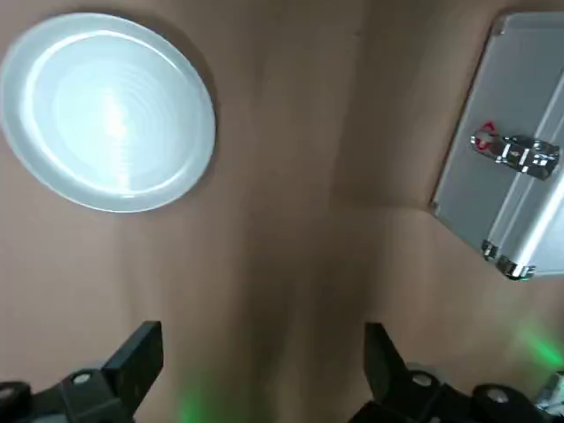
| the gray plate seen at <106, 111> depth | 32.9 centimetres |
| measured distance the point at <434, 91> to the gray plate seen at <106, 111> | 35.7 centimetres |
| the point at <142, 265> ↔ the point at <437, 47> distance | 42.7 centimetres |
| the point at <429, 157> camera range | 44.4 centimetres |
